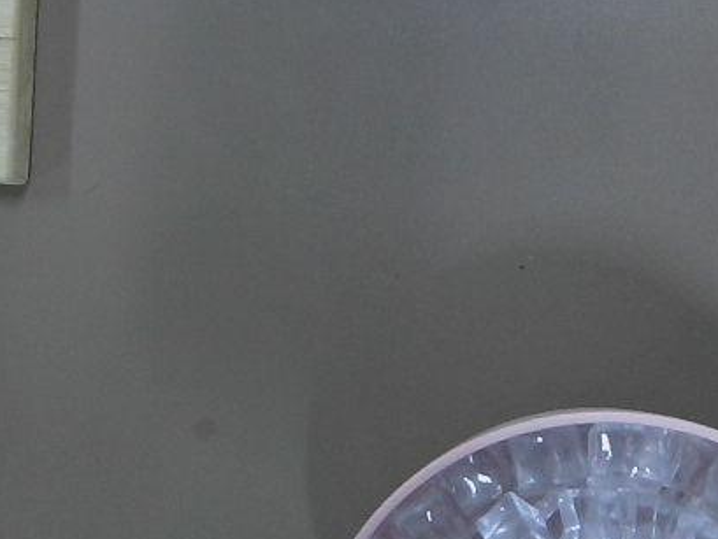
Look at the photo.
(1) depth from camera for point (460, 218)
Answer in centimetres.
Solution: 35 centimetres
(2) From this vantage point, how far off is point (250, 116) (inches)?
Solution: 14 inches
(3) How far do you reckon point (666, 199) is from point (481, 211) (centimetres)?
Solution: 8 centimetres
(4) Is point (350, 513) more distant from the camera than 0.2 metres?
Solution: yes
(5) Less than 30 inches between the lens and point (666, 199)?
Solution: yes
